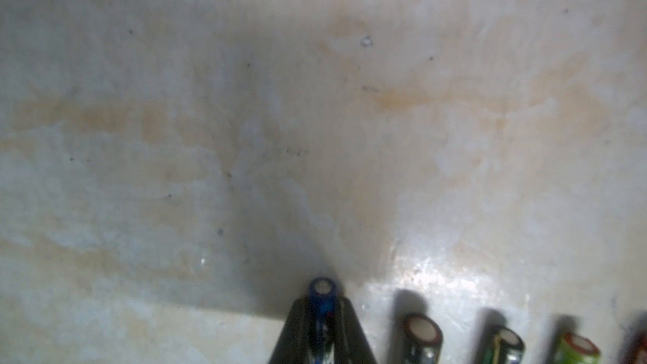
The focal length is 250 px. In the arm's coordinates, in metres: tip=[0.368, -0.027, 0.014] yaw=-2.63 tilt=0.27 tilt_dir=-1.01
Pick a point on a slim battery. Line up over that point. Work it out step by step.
Slim battery: at (575, 361)
Where the gripper would land: (328, 310)
Error right in the picture ≈ 0.088 m
Error up in the picture ≈ -0.011 m
Picture right, in the arm's axes = (cos(yaw), sin(yaw)) = (cos(-2.63), sin(-2.63)) = (-0.872, -0.490)
Picture up, in the arm's axes = (-sin(yaw), cos(yaw)) = (0.490, -0.872)
Move = error right × picture right + error up × picture up = 0.088 × (-0.872, -0.490) + (-0.011) × (0.490, -0.872) = (-0.082, -0.034) m
Target = tip + move = (0.368, -0.027) + (-0.082, -0.034) = (0.286, -0.061) m
Length of the move = √((-0.082)² + (-0.034)²) = 0.089 m
Lined up to begin with (within 0.02 m)? 0.089 ≥ 0.02, so no
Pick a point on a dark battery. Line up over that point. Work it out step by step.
Dark battery: at (500, 361)
Where the gripper would land: (328, 310)
Error right in the picture ≈ 0.061 m
Error up in the picture ≈ -0.011 m
Picture right, in the arm's axes = (cos(yaw), sin(yaw)) = (cos(-2.63), sin(-2.63)) = (-0.872, -0.490)
Picture up, in the arm's axes = (-sin(yaw), cos(yaw)) = (0.490, -0.872)
Move = error right × picture right + error up × picture up = 0.061 × (-0.872, -0.490) + (-0.011) × (0.490, -0.872) = (-0.059, -0.020) m
Target = tip + move = (0.368, -0.027) + (-0.059, -0.020) = (0.309, -0.047) m
Length of the move = √((-0.059)² + (-0.020)²) = 0.062 m
Lined up to begin with (within 0.02 m)? 0.062 ≥ 0.02, so no
